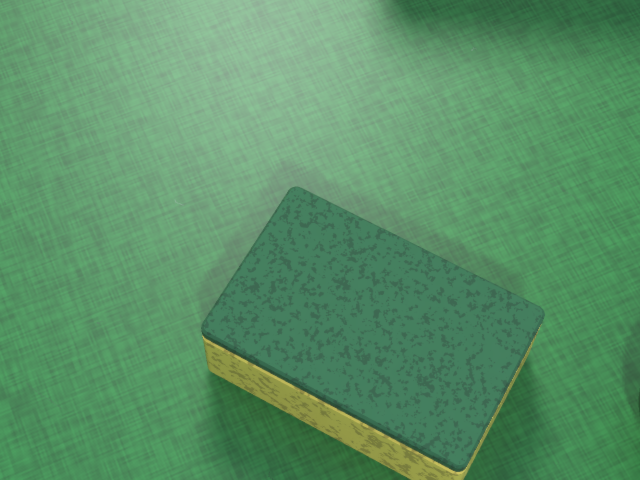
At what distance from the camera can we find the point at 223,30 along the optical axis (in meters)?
0.581

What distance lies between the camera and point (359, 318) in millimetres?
476

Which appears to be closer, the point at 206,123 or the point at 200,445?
the point at 200,445

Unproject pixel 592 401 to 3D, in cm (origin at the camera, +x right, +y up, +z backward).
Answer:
(10.5, -6.2, -50.6)

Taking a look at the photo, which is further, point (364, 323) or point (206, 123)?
point (206, 123)

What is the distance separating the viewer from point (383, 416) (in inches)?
18.11

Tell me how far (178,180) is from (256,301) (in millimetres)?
90

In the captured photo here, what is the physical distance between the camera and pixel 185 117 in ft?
1.839

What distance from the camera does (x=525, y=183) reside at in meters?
0.549

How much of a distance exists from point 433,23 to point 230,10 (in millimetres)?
90

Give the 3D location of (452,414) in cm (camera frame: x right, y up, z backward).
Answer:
(4.6, -6.1, -46.1)

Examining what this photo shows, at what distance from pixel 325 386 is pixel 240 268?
2.18 inches

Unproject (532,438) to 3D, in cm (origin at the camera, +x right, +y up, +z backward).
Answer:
(8.1, -7.5, -49.9)

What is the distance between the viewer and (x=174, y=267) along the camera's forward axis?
52.9cm

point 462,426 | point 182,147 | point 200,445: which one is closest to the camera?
point 462,426

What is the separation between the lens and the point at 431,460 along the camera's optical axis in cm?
46.1

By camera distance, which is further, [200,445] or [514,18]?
[514,18]

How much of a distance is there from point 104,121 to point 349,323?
155 millimetres

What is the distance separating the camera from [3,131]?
55.6 centimetres

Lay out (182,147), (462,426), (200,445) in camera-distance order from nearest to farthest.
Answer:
(462,426)
(200,445)
(182,147)

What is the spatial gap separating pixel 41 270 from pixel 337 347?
13.3cm

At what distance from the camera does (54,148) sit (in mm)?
553

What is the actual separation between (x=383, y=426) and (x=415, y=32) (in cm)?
20.1
